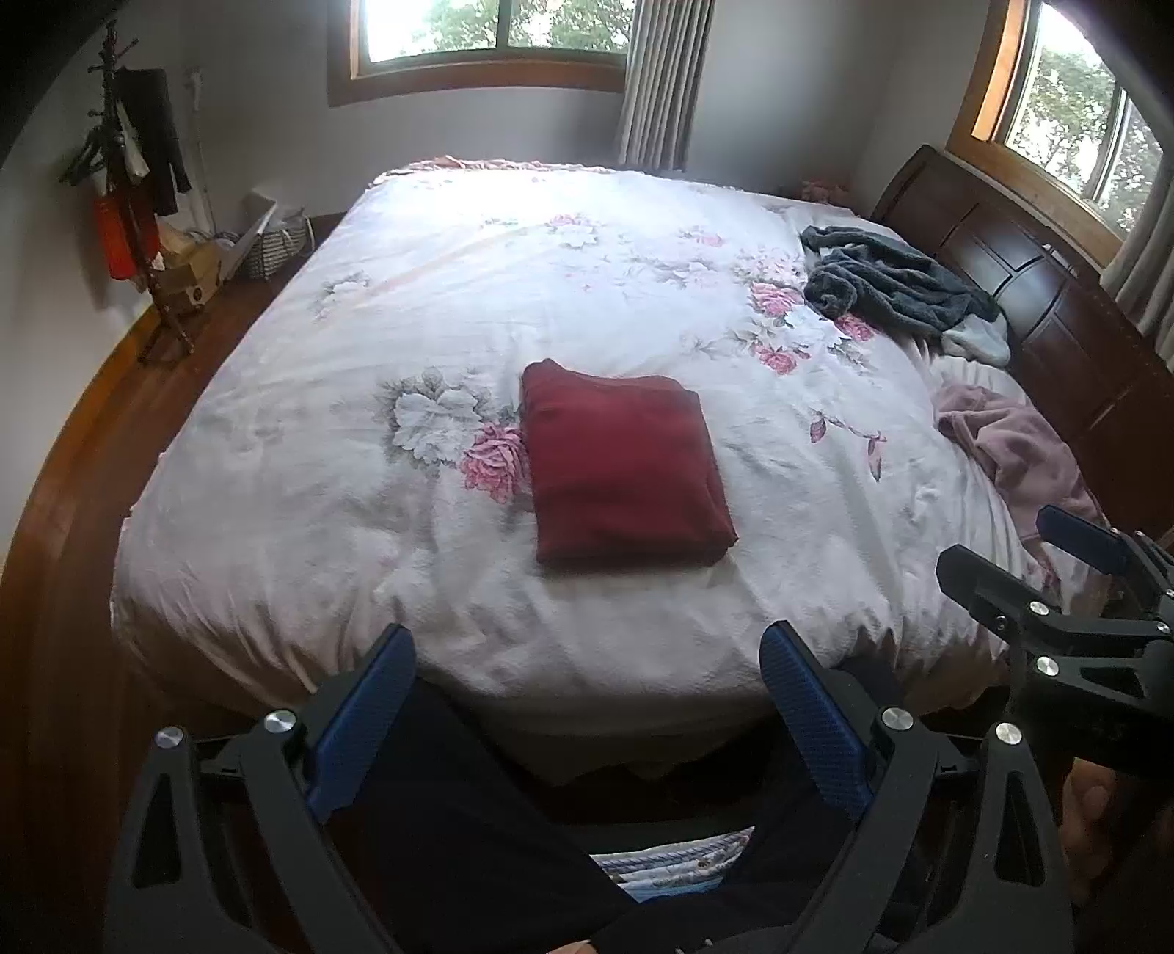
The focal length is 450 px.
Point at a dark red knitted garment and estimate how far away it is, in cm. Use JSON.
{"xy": [624, 470], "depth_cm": 52.0}
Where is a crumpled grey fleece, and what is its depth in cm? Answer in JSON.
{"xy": [897, 288], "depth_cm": 86.4}
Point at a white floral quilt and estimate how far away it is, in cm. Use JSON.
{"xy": [411, 307], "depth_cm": 73.2}
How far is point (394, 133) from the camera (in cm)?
142.7
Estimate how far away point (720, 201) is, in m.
1.23
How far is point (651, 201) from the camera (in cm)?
116.7
